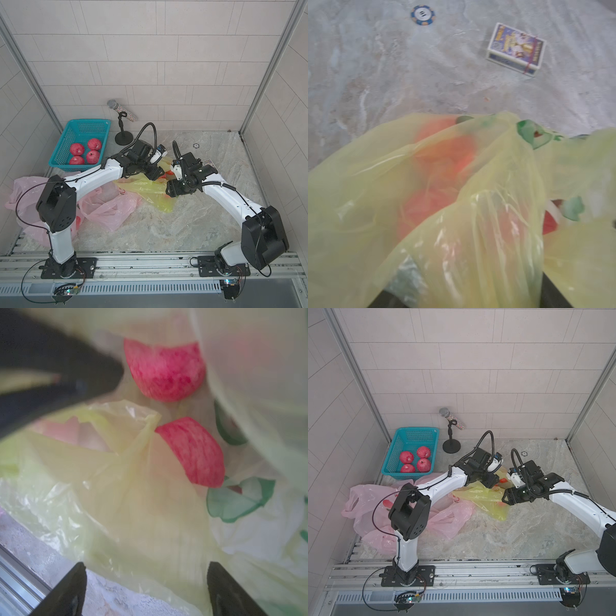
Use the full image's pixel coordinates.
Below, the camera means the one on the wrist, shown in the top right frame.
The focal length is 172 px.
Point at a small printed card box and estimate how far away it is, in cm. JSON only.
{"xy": [517, 49], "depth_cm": 28.6}
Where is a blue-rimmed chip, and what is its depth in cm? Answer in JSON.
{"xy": [422, 15], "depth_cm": 28.9}
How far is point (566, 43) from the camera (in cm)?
31.4
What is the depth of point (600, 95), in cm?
29.6
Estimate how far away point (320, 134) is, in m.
0.222
